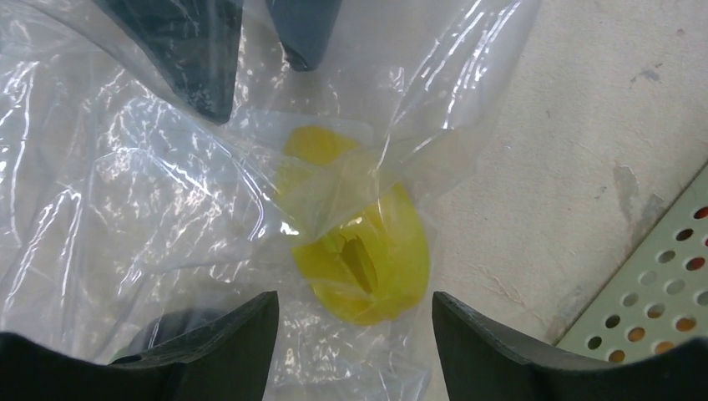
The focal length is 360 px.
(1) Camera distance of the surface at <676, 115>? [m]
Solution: 0.206 meters.
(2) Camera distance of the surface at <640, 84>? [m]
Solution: 0.203 meters.
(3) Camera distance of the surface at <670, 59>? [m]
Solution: 0.203 meters.
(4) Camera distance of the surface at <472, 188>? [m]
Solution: 0.202 meters.
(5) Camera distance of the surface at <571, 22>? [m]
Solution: 0.196 meters.
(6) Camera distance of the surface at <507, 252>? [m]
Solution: 0.208 meters.
